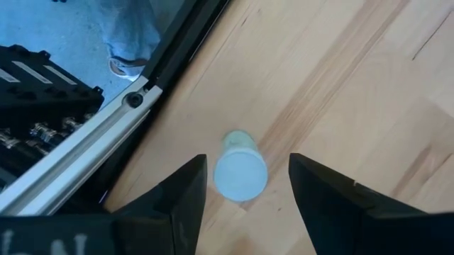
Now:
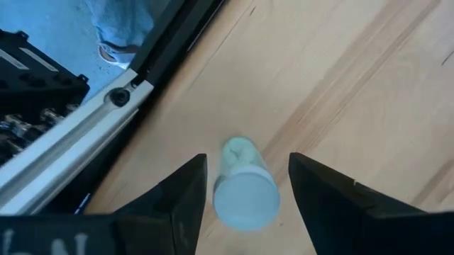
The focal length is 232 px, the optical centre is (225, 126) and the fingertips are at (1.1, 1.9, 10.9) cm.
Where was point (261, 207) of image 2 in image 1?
[252, 181]
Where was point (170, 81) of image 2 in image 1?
[176, 86]
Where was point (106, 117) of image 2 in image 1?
[123, 118]
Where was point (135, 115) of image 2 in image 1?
[147, 114]
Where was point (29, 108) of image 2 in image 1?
[53, 117]
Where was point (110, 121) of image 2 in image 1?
[127, 120]
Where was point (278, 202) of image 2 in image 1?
[266, 176]
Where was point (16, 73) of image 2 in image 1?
[42, 87]
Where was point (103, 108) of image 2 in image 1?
[120, 110]
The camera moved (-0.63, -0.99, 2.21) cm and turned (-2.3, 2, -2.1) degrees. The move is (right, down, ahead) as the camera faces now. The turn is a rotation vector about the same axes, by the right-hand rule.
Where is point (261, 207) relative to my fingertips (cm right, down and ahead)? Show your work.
Match in image 1: (252, 181)
Lens distortion: small
Without the rotation = (252, 181) rotated by (2.3, -2, 2.1) degrees = (242, 172)
Parallax in y = 172 - 207 = -35 px
Pixels from centre = 172 - 126 = 46 px
Depth = (focal length * move down - pixels from centre * move ahead) / parallax = (232 * (-0.99) - 46 * 2.21) / (-35) = (-229.68 - 101.66) / (-35) = -331.34 / (-35) = 9.5 cm
Right of the camera = (x - centre x) * depth / focal length = (261 - 225) * 9.5 / 232 = 1.5 cm
Down from the camera = (y - centre y) * depth / focal length = (207 - 126) * 9.5 / 232 = 3.3 cm
From the fingertips = (right, down, depth) - fingertips = (1.5, 3.3, 9.5) - (1.1, 1.9, 10.9) = (0.4, 1.4, -1.4) cm
Between the fingers? yes
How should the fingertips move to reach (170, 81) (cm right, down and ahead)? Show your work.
Match in image 1: (176, 86)
Lens distortion: small
Without the rotation = (176, 86) rotated by (2.3, -2, 2.1) degrees = (169, 74)
Parallax in y = 74 - 81 = -7 px, too small to triangulate
Estimated depth: about 14.9 cm
Right of the camera = (x - centre x) * depth / focal length = (170 - 225) * 14.9 / 232 = -3.5 cm
Down from the camera = (y - centre y) * depth / focal length = (81 - 126) * 14.9 / 232 = -2.9 cm
From the fingertips = (right, down, depth) - fingertips = (-3.5, -2.9, 14.9) - (1.1, 1.9, 10.9) = (-4.6, -4.8, 4.0) cm
Between the fingers? no
